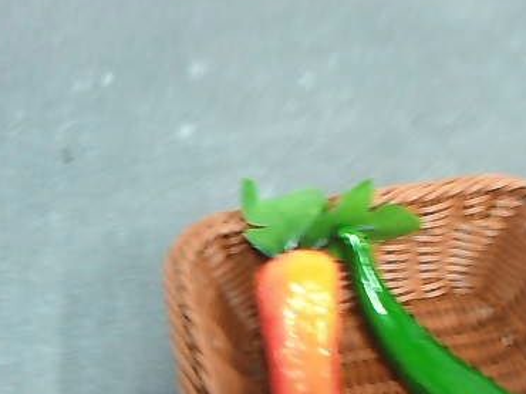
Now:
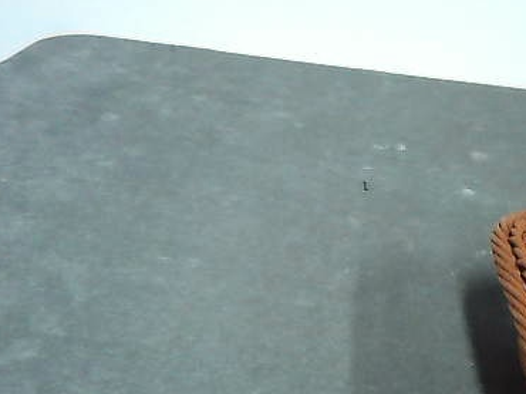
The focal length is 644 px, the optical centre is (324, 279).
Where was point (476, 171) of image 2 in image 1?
[195, 95]
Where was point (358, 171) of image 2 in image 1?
[57, 133]
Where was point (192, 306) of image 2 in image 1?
out of view
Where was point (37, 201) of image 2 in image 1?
out of view
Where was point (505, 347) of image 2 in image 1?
hidden
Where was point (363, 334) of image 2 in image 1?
[72, 383]
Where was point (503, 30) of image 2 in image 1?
out of view
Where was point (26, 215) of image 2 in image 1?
out of view
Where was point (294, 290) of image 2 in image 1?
out of view
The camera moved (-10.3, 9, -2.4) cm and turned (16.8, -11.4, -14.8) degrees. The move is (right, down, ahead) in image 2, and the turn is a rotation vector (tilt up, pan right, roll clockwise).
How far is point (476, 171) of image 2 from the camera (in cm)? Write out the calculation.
Same point in image 1: (195, 95)
Lens distortion: small
With the camera's turn undone = (195, 95) rotated by (-16.8, 11.4, 14.8) degrees = (352, 279)
Shift in x = 352 − 476 = -124 px
Pixels from centre = 352 − 324 = 28 px
Depth = (focal length × move right − pixels from centre × move ahead) / shift = (644 × (-10.3) − 28 × (-2.4)) / (-124) = (-6633.2 − (-67.2)) / (-124) = -6566 / (-124) = 53.0 cm
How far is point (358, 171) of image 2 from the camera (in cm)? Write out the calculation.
Same point in image 1: (57, 133)
Lens distortion: small
With the camera's turn undone = (57, 133) rotated by (-16.8, 11.4, 14.8) degrees = (221, 284)
Shift in x = 221 − 358 = -137 px
Pixels from centre = 221 − 324 = -103 px
Depth = (focal length × move right − pixels from centre × move ahead) / shift = (644 × (-10.3) − (-103) × (-2.4)) / (-137) = (-6633.2 − 247.2) / (-137) = -6880.4 / (-137) = 50.2 cm
